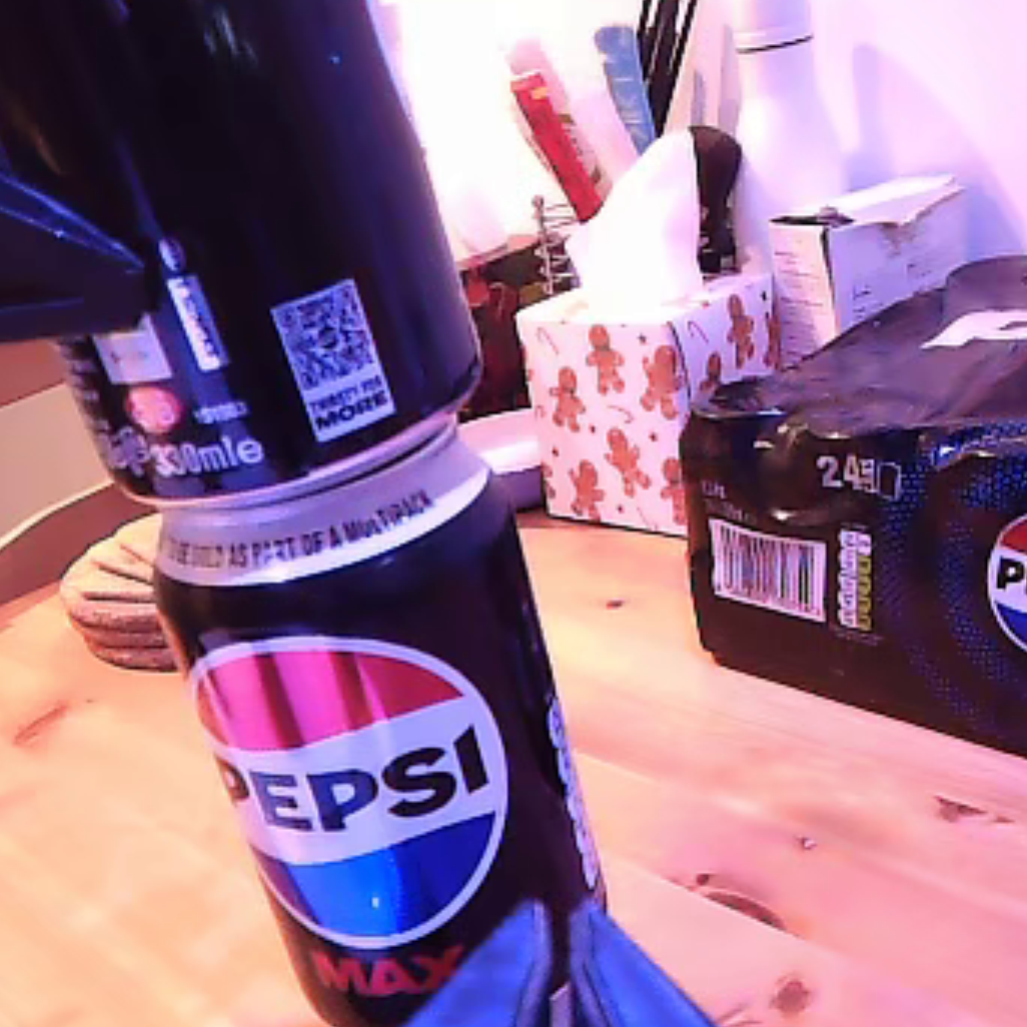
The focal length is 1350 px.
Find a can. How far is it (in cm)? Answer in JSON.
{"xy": [352, 620], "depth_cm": 21.5}
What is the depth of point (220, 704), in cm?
23.2
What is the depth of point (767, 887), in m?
0.470
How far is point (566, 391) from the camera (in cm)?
76.5
